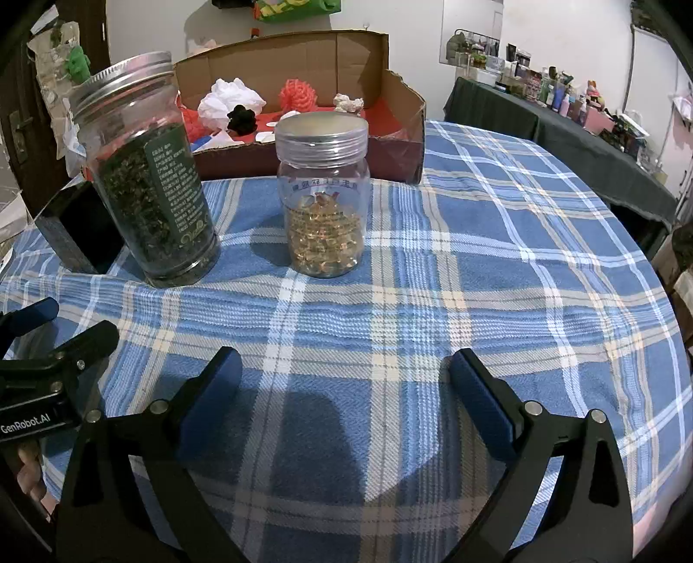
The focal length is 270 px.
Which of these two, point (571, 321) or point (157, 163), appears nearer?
point (157, 163)

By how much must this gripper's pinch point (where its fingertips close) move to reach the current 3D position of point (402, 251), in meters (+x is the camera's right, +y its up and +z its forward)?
(0.033, 0.051, 0.025)

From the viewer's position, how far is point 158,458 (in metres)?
0.04

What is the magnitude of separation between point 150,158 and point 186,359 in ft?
0.31

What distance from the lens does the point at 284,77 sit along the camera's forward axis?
0.33m

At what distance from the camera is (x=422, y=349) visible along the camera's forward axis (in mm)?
115

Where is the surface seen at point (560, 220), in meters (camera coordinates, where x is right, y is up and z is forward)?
(0.205, 0.053, 0.188)

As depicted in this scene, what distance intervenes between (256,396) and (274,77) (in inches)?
17.33

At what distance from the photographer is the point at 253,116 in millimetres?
283

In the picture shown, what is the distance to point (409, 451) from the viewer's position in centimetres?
8.4

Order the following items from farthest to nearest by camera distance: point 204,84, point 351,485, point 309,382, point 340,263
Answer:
point 204,84 → point 340,263 → point 309,382 → point 351,485

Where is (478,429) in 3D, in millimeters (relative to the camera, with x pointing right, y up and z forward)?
(48, -55, 75)

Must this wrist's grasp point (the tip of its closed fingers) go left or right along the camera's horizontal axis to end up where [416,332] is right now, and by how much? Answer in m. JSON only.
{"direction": "right", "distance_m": 0.033}

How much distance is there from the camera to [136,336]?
0.372 ft

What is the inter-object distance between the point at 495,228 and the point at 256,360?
178mm

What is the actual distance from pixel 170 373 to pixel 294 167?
111 mm

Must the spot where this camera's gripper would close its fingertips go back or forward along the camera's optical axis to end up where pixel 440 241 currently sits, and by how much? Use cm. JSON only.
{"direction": "forward", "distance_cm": 2.9}

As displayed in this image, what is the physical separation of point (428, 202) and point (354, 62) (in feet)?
1.00

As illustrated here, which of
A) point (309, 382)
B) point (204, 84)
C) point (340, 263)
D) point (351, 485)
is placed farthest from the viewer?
point (204, 84)

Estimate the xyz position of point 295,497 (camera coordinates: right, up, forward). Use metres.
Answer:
(-0.018, -0.081, 0.072)

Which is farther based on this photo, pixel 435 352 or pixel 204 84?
pixel 204 84

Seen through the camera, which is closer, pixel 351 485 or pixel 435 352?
pixel 351 485

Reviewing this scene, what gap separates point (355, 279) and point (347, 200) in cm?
4.5

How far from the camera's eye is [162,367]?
10.4cm

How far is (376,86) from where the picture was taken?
0.34 meters

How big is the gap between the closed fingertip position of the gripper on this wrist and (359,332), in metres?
0.01

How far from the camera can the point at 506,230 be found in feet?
0.57
